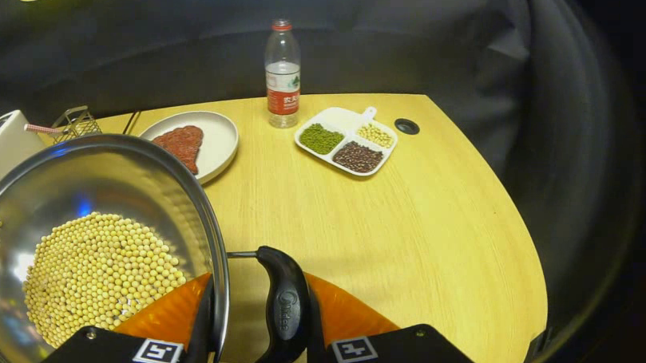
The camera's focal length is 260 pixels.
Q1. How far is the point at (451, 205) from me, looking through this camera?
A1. 381 millimeters

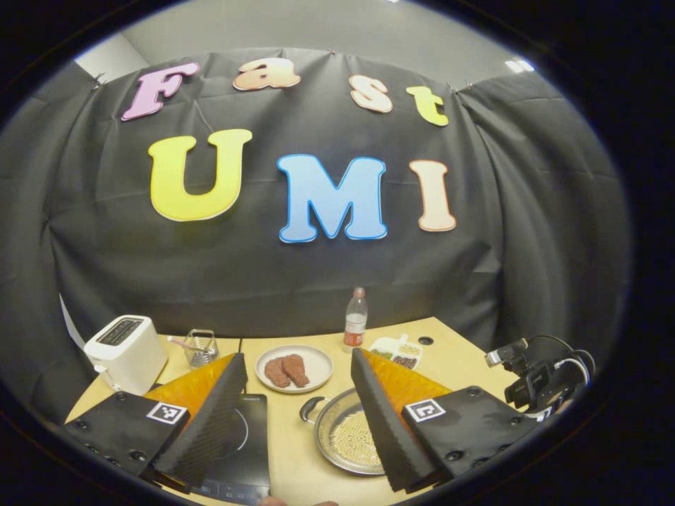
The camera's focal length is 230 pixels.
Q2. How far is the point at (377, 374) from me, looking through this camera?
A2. 116 millimeters

